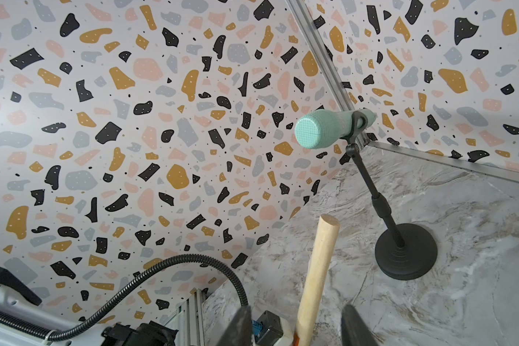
gripper lateral delta to the black stand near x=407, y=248: right: 21.2 cm
remaining stroke from fingertips to the black stand: 30.8 cm
